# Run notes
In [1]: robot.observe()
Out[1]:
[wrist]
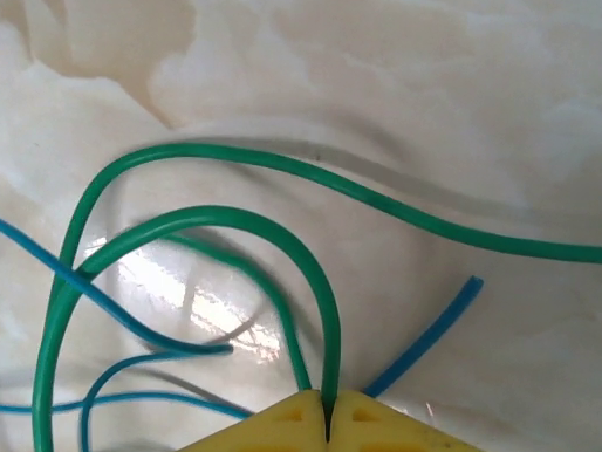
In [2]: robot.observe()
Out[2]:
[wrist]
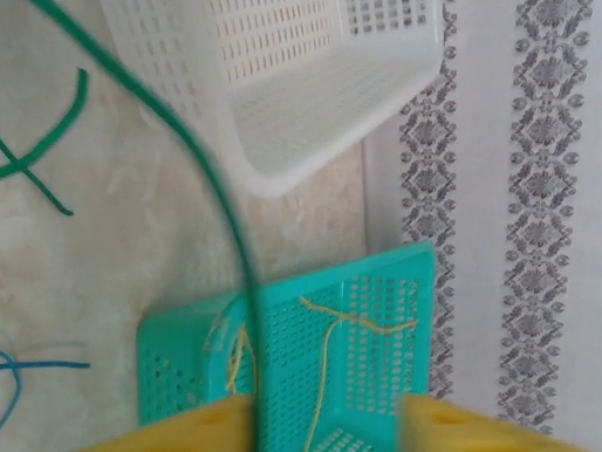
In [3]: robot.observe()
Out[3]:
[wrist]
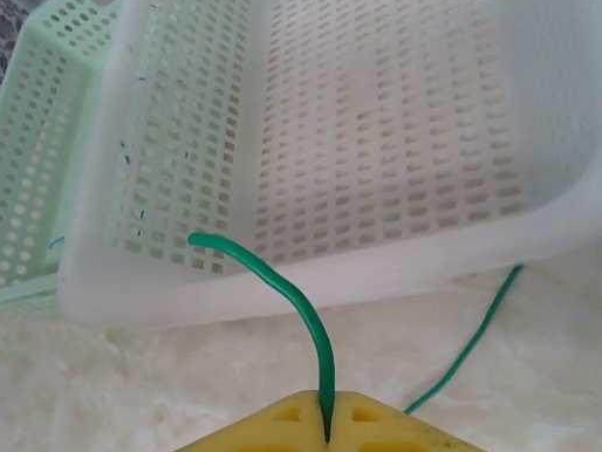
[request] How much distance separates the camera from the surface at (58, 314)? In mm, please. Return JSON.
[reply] {"value_mm": 429}
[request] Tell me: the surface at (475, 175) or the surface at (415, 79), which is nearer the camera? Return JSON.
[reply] {"value": "surface at (475, 175)"}
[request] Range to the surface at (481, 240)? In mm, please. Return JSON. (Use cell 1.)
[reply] {"value_mm": 89}
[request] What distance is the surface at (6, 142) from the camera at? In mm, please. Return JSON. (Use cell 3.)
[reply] {"value_mm": 477}
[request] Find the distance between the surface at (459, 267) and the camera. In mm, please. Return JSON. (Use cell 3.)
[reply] {"value_mm": 126}
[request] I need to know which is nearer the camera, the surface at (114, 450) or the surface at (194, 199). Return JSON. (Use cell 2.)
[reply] {"value": "surface at (114, 450)"}
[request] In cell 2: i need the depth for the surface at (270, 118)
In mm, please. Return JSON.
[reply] {"value_mm": 330}
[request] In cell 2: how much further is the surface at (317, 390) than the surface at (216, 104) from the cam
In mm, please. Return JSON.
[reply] {"value_mm": 298}
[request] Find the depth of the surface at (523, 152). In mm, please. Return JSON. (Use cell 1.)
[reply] {"value_mm": 85}
